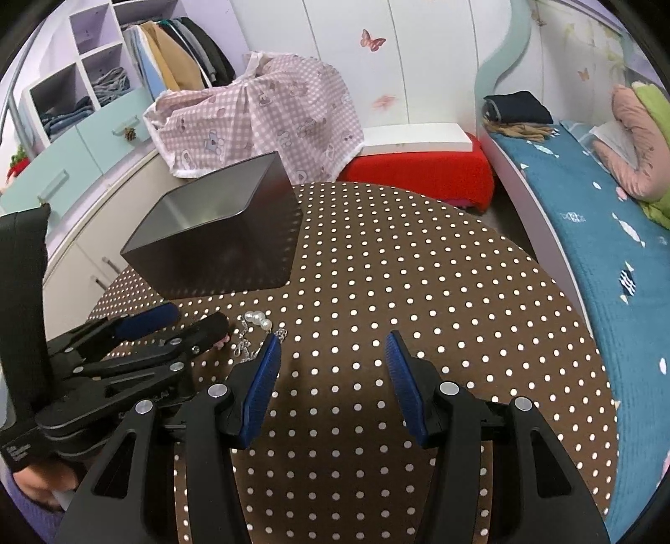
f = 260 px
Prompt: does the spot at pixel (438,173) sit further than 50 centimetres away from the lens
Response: yes

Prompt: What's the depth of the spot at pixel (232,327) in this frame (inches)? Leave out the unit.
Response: 6.9

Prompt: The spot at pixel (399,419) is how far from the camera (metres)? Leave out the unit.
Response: 0.112

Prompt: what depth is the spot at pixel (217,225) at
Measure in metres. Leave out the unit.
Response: 0.145

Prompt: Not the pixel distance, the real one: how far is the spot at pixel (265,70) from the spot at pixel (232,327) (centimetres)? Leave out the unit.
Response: 129.8

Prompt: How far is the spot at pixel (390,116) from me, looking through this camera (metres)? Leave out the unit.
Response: 1.170

